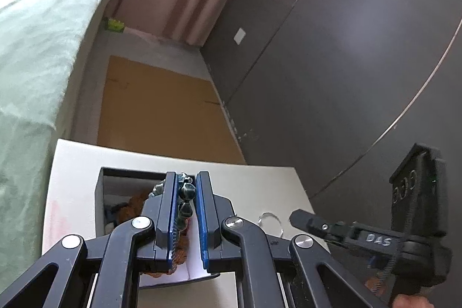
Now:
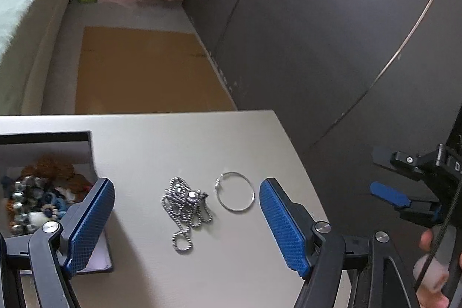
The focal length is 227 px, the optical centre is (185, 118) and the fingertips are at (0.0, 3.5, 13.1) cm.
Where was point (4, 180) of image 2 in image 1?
[103, 209]
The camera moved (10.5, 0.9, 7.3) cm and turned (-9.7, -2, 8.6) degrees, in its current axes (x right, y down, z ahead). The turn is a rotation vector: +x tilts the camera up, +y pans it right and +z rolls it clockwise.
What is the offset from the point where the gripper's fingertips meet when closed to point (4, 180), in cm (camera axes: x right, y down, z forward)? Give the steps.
Same point in image 1: (103, 209)
Lens distortion: too large to triangulate
Depth by eye ≈ 15.8 cm
Right of the camera ≈ -17.2 cm
Down from the camera ≈ 5.9 cm
Offset = (right, down, depth) − fingertips = (-17.2, 5.9, 15.8) − (0.0, 3.5, 13.1) = (-17.2, 2.4, 2.7) cm
Between the fingers? no
